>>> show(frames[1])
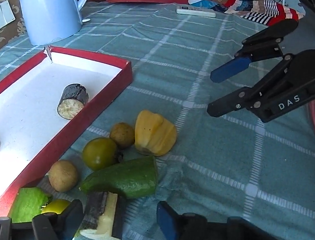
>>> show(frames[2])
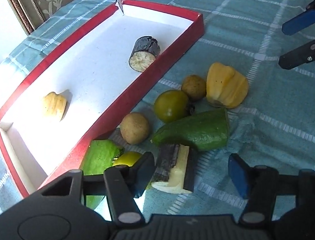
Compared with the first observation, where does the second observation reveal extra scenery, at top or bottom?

Bottom

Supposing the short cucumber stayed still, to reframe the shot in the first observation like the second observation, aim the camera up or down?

Down

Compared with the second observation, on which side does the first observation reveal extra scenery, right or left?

Right

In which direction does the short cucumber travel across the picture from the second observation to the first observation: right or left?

Left

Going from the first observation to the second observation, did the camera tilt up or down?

Down

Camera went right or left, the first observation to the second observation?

Left

